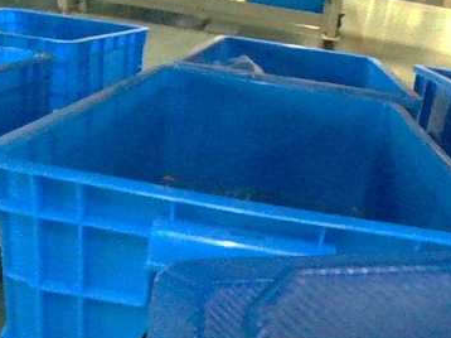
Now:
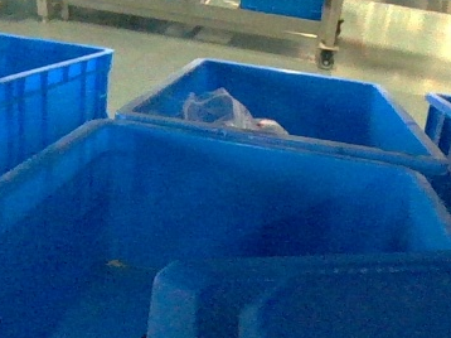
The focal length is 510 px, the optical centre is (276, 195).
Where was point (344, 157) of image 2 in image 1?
[343, 93]
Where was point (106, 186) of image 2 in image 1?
[164, 114]
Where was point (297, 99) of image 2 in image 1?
[304, 69]
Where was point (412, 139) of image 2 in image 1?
[396, 87]
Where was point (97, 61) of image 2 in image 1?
[136, 35]
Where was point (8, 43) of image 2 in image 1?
[58, 21]
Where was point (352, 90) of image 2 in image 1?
[350, 61]
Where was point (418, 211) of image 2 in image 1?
[396, 124]
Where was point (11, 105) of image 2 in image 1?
[81, 62]
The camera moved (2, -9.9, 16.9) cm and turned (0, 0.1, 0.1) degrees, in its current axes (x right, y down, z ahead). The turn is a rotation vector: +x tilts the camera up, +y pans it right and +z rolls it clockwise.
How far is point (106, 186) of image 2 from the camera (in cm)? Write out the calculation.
Match in image 1: (164, 114)
Lens distortion: small
Corrected for the turn = (164, 114) rotated by (0, -0.1, -0.1) degrees = (163, 114)
Shift in y = 114 − 186 = -72 px
Pixels from centre = 114 − 195 = -81 px
Depth = (focal length × move down − pixels from centre × move ahead) ÷ shift = (510 × (-9.9) − (-81) × 16.9) ÷ (-72) = (-5049 − (-1368.9)) ÷ (-72) = -3680.1 ÷ (-72) = 51.1 cm
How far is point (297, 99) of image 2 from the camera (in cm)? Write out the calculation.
Match in image 1: (304, 69)
Lens distortion: small
Corrected for the turn = (304, 69) rotated by (0, -0.1, -0.1) degrees = (303, 69)
Shift in y = 69 − 99 = -30 px
Pixels from centre = 69 − 195 = -126 px
Depth = (focal length × move down − pixels from centre × move ahead) ÷ shift = (510 × (-9.9) − (-126) × 16.9) ÷ (-30) = (-5049 − (-2129.4)) ÷ (-30) = -2919.6 ÷ (-30) = 97.3 cm
